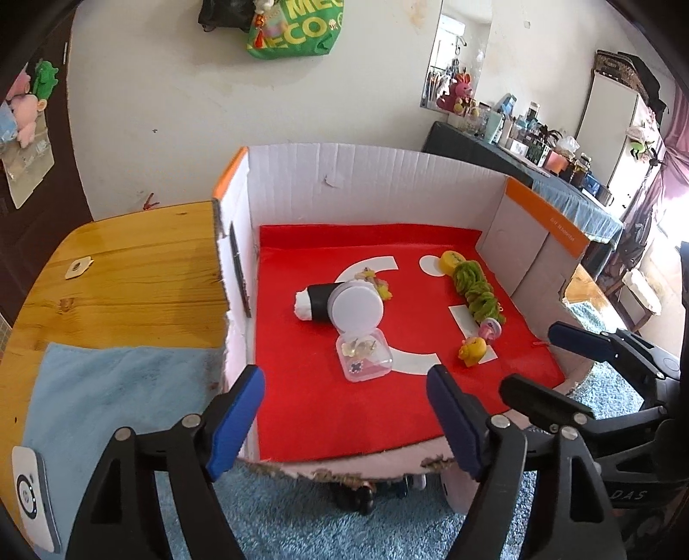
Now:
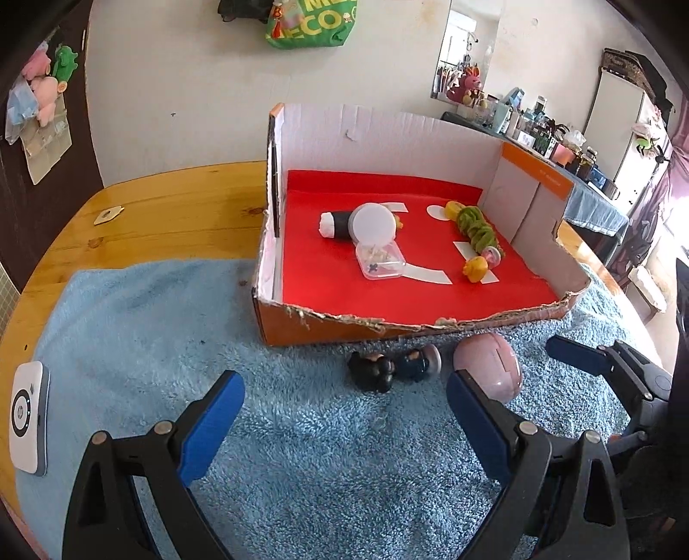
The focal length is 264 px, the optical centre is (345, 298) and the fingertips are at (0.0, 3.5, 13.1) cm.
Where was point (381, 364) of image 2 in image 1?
[361, 494]
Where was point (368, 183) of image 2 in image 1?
[352, 235]
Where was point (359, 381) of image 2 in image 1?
[341, 502]
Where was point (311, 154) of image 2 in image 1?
[285, 205]
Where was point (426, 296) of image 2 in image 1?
[416, 397]
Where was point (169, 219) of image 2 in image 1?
[136, 283]
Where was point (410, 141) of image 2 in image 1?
[401, 184]
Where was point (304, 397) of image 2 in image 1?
[287, 517]
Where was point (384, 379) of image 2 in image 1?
[366, 504]
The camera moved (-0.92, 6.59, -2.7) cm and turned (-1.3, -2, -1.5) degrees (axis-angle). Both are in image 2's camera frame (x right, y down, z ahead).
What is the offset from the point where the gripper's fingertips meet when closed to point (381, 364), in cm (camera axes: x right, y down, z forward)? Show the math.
Same point in image 1: (361, 494)
Lens distortion: too large to triangulate
Depth ≈ 14.1 cm
Right of the camera = (x - centre x) · depth / focal length = (381 - 345) · 14.1 / 264 = 1.9 cm
Down from the camera = (y - centre y) · depth / focal length = (364 - 298) · 14.1 / 264 = 3.5 cm
Offset = (right, down, depth) - fingertips = (1.9, 3.5, 14.1) - (0.0, 3.5, 13.1) = (1.9, 0.0, 1.0) cm
Between the fingers? maybe
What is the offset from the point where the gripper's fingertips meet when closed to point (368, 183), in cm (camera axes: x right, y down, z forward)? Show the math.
Same point in image 1: (352, 235)
Lens distortion: too large to triangulate
Depth ≈ 29.2 cm
Right of the camera ≈ 2.7 cm
Down from the camera ≈ -13.6 cm
Offset = (right, down, depth) - fingertips = (2.7, -13.6, 29.2) - (0.0, 3.5, 13.1) = (2.7, -17.1, 16.1) cm
Between the fingers? no
